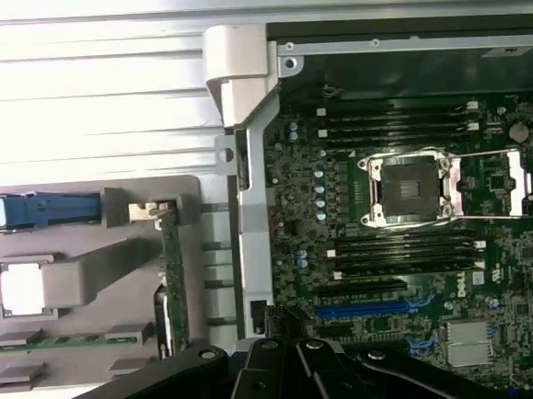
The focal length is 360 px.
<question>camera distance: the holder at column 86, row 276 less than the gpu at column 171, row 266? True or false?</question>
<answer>true</answer>
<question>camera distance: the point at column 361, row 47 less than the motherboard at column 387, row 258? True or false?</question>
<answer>true</answer>
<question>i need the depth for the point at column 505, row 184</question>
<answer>About 36.4 centimeters from the camera.</answer>
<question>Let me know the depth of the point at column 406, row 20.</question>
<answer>The depth is 20.7 centimeters.</answer>
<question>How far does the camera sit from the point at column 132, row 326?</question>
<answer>36.2 centimeters from the camera.</answer>
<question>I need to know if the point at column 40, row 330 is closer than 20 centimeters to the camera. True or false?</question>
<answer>false</answer>
